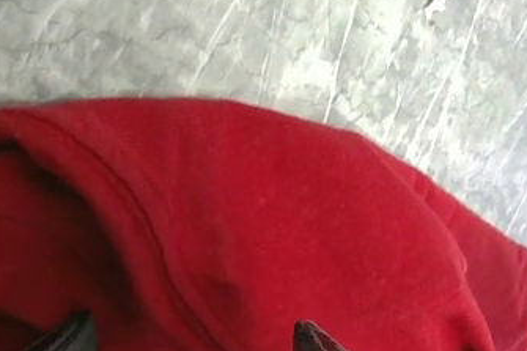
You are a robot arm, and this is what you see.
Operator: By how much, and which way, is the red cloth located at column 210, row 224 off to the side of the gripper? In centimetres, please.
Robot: 0.4 cm to the right
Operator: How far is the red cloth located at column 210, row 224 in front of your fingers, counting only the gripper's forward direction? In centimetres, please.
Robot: 2.1 cm
